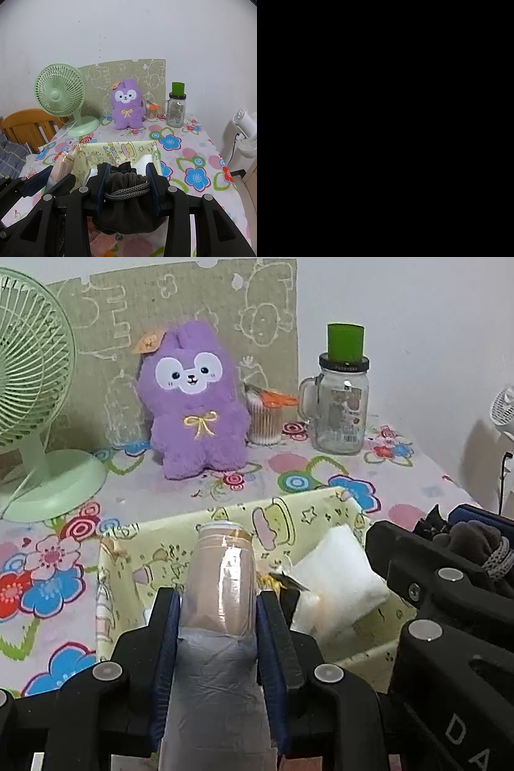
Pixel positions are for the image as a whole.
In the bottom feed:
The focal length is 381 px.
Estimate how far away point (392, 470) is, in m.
0.497
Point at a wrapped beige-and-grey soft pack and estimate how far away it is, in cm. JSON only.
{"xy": [218, 657], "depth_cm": 10.0}
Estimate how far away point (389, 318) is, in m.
0.570
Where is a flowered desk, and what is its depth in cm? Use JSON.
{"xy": [23, 582], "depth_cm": 37.1}
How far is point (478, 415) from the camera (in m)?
0.708
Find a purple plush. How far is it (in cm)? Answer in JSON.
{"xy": [193, 403], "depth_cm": 48.7}
